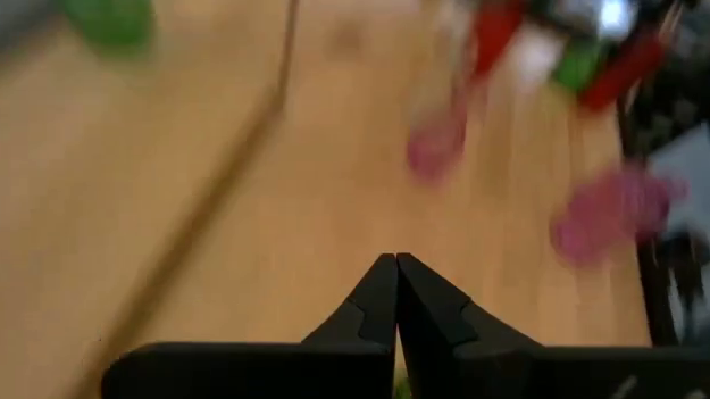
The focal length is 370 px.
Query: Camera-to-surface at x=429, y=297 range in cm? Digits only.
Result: 7.5
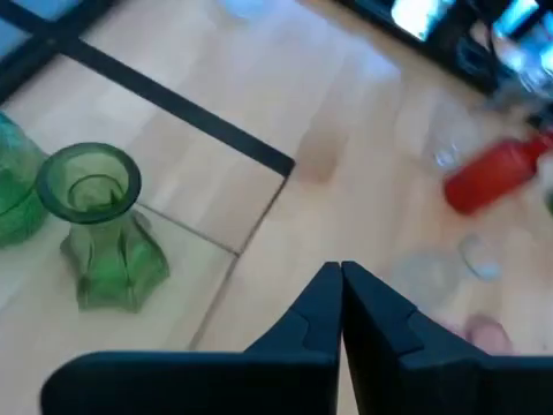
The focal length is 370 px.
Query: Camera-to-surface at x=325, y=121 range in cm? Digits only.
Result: 43.2
